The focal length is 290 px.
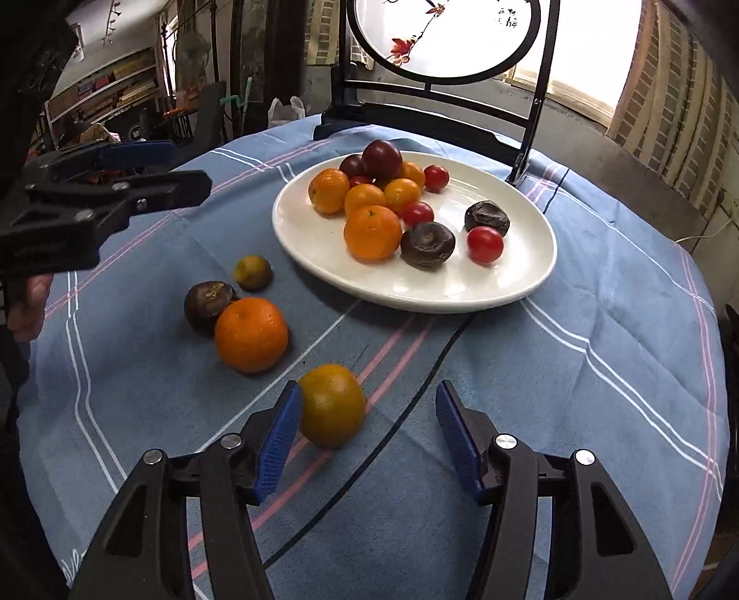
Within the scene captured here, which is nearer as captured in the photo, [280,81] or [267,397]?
[267,397]

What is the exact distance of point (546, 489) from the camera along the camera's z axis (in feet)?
0.209

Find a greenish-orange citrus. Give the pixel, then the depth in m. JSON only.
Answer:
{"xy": [331, 405], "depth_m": 0.125}

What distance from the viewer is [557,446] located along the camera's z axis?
0.136 m

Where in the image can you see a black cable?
(423, 386)

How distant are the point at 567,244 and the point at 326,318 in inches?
11.32

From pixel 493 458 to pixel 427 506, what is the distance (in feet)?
0.238

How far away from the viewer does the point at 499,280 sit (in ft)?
0.671

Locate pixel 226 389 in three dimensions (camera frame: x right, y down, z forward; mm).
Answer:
(-90, 47, 155)

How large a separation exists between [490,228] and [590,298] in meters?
0.129

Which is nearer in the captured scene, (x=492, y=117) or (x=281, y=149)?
(x=281, y=149)

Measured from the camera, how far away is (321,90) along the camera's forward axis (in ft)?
3.876

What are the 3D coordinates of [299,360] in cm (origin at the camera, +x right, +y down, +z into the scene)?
(-4.5, 2.9, 17.2)

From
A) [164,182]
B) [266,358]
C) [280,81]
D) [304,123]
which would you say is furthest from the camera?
[280,81]

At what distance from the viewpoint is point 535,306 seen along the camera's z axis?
0.682 feet

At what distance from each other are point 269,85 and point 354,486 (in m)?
1.701

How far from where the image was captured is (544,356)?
17.7 centimetres

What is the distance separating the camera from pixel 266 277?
0.204 meters

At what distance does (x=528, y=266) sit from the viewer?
208mm
